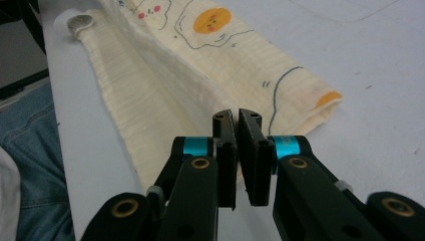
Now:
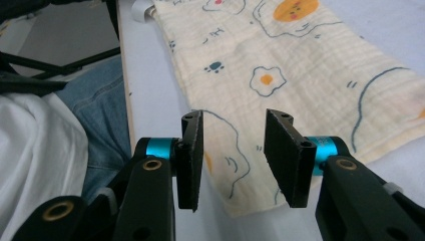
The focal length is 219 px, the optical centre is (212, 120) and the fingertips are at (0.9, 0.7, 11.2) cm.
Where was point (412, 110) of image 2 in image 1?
[311, 101]
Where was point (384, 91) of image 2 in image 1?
[291, 87]
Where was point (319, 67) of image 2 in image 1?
[239, 72]
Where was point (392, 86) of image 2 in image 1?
[296, 82]
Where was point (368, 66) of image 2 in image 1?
[277, 66]
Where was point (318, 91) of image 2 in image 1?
[240, 94]
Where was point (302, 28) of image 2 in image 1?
[220, 38]
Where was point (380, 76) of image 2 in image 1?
[287, 74]
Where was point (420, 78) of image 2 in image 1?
[315, 74]
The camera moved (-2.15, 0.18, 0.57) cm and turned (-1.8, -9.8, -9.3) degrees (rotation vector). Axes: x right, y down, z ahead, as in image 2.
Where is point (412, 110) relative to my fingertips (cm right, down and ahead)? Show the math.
Same point in image 1: (311, 101)
Lens distortion: small
Corrected for the turn = (311, 101) rotated by (1.8, 9.8, 9.3) degrees = (363, 113)
Disparity in x = 363 - 412 = -49 px
Pixels from centre = 363 - 212 = 151 px
Depth = (focal length × move right - pixels from centre × move ahead) / disparity = (219 × (-2.15) - 151 × 0.57) / (-49) = (-470.85 - 86.07) / (-49) = -556.92 / (-49) = 11.4 cm
Right of the camera = (x - centre x) × depth / focal length = (412 - 212) × 11.4 / 219 = 10.4 cm
Down from the camera = (y - centre y) × depth / focal length = (110 - 120) × 11.4 / 219 = -0.5 cm
Offset = (right, down, depth) - fingertips = (10.4, -0.5, 11.4) - (0.9, 0.7, 11.2) = (9.5, -1.2, 0.2) cm
Would the fingertips close on that exact spot? no
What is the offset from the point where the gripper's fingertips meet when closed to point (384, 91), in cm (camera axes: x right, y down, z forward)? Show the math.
Same point in image 1: (291, 87)
Lens distortion: small
Corrected for the turn = (291, 87) rotated by (1.8, 9.8, 9.3) degrees = (342, 94)
Disparity in x = 342 - 384 = -42 px
Pixels from centre = 342 - 212 = 130 px
Depth = (focal length × move right - pixels from centre × move ahead) / disparity = (219 × (-2.15) - 130 × 0.57) / (-42) = (-470.85 - 74.1) / (-42) = -544.95 / (-42) = 13.0 cm
Right of the camera ≈ 10.4 cm
Down from the camera ≈ -1.7 cm
Offset = (right, down, depth) - fingertips = (10.4, -1.7, 13.0) - (0.9, 0.7, 11.2) = (9.5, -2.4, 1.8) cm
Would the fingertips close on that exact spot? no
